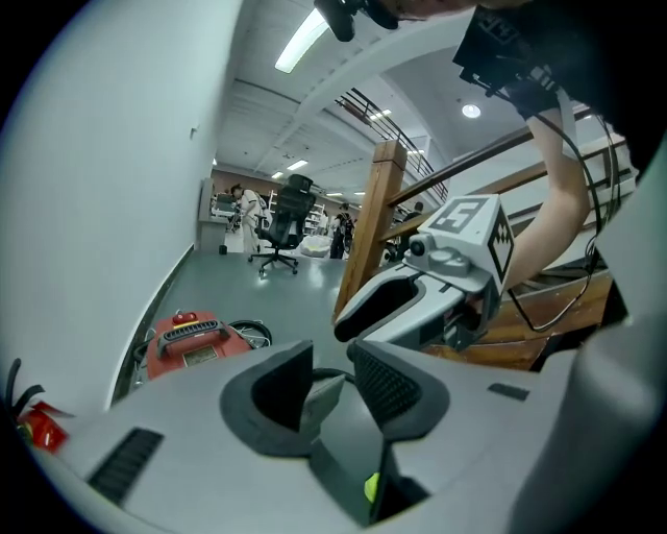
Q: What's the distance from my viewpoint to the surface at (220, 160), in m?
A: 4.093 metres
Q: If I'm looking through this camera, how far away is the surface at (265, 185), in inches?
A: 212.4 inches
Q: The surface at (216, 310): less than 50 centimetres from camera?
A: no
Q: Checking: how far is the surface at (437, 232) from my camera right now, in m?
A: 0.145 metres
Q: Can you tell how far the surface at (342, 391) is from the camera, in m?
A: 0.614 metres
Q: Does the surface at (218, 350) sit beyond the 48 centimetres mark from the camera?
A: no
